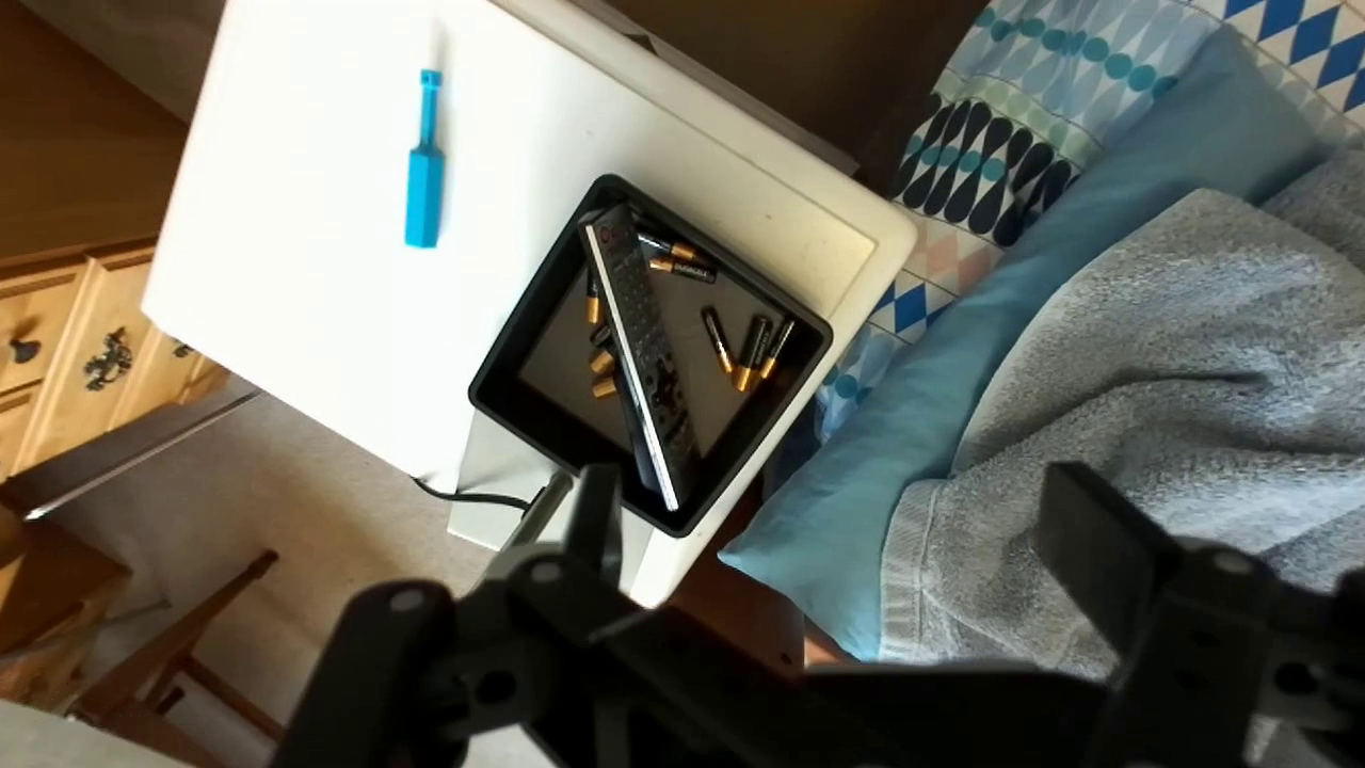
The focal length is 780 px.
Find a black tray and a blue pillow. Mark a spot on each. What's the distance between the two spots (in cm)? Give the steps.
Black tray: pixel (533, 321), depth ≈ 50.7 cm
Blue pillow: pixel (864, 460), depth ≈ 49.5 cm
Offset in the image plane ≈ 23.0 cm
Depth offset = 50.7 − 49.5 = 1.2 cm
Distance = √(offset in the image plane² + depth offset²) = √(23.0² + 1.2²) = 23.0 cm
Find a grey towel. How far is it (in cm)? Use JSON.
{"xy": [1205, 364], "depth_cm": 41.9}
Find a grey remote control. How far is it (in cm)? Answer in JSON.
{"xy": [645, 341], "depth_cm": 46.9}
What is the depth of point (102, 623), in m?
1.685
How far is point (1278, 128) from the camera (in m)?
0.470
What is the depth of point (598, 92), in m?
0.489
